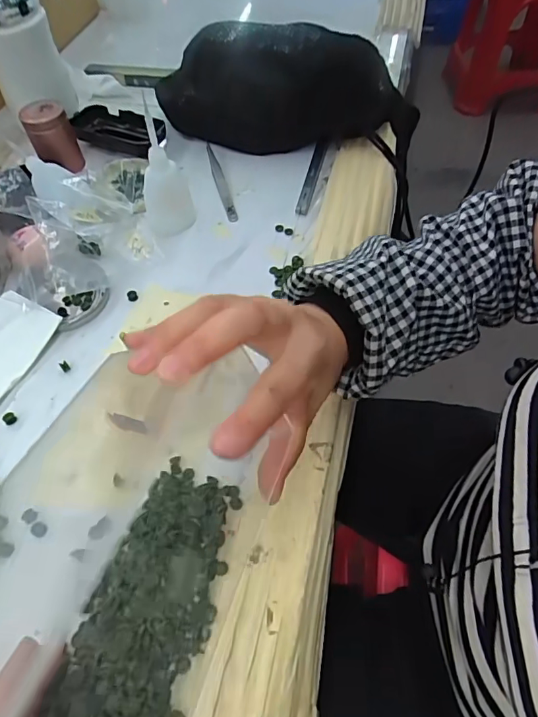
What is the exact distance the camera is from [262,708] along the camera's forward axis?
253 mm

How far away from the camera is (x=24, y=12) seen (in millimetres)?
487

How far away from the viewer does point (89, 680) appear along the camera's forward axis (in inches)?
9.88

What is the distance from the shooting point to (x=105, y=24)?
79.8 centimetres

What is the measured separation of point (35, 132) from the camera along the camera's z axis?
0.49 m

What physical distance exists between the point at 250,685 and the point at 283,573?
60mm

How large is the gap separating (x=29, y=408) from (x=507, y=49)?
2469mm

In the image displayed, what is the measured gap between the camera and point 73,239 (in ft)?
1.39

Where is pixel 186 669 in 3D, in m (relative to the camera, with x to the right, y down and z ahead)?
(-0.046, 0.174, 0.268)

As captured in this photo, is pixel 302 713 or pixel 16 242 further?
pixel 16 242

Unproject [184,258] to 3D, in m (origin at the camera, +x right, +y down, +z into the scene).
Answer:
(-0.079, -0.095, 0.452)

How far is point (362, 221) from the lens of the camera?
1.573 feet

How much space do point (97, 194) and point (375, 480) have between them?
0.44m

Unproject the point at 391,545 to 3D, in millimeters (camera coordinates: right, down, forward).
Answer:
(144, 220, 564)

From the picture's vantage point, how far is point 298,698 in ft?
0.86

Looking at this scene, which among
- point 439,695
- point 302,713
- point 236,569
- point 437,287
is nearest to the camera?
point 302,713

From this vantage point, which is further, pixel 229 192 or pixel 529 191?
pixel 229 192

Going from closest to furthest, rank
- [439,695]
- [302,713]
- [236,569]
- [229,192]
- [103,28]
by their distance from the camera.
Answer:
1. [302,713]
2. [236,569]
3. [439,695]
4. [229,192]
5. [103,28]

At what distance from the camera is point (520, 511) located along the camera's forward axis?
9.43 inches

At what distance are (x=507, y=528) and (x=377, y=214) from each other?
1.112 feet

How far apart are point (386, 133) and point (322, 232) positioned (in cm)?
18.7

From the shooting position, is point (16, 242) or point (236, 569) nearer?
point (236, 569)

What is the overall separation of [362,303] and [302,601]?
185 mm
